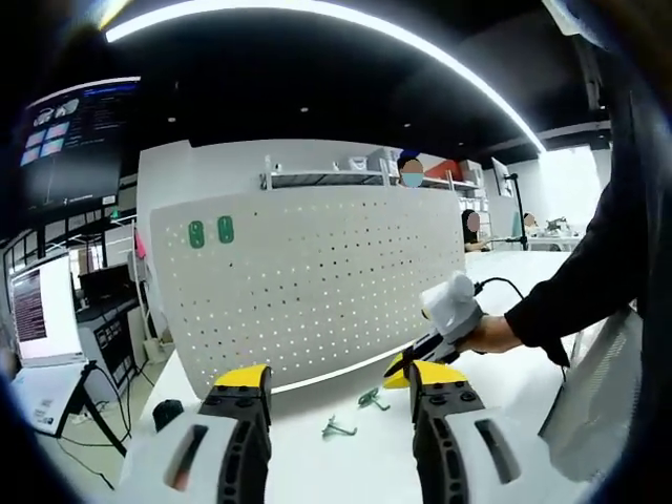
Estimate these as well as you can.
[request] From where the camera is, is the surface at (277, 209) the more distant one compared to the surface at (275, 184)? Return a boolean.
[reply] False
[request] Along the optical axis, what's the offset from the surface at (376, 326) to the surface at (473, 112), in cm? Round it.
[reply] ~207 cm.
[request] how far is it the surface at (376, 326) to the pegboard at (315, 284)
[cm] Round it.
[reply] ~16 cm.
